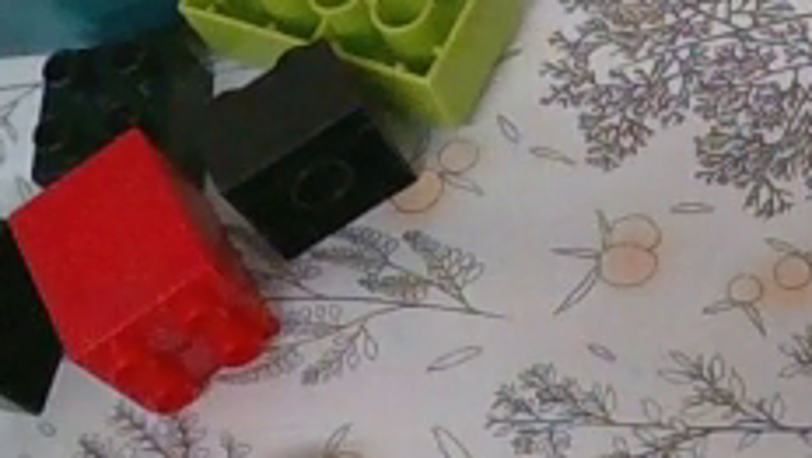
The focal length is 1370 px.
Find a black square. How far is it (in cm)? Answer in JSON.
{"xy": [302, 159], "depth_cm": 26.0}
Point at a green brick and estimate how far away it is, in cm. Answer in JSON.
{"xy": [418, 8], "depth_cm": 27.9}
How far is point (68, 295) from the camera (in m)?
0.26
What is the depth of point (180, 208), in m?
0.26
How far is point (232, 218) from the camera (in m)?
0.29
